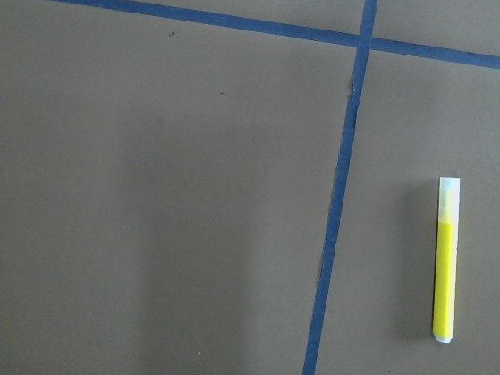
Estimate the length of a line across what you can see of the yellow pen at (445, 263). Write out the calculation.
True size: about 13.5 cm
Edge pixels: (442, 342), (449, 177)
Size in pixels = sqrt((449 - 442)^2 + (342 - 177)^2) = 165 px
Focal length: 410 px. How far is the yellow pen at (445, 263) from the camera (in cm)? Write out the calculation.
Depth = focal length * true size / size in pixels = 410 * 13.5 / 165 = 33.5 cm
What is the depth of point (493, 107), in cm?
34.1
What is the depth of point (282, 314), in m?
0.35
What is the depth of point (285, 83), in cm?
34.5
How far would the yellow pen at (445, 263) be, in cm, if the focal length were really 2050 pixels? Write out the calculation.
Depth = focal length * true size / size in pixels = 2050 * 13.5 / 165 = 167.7 cm
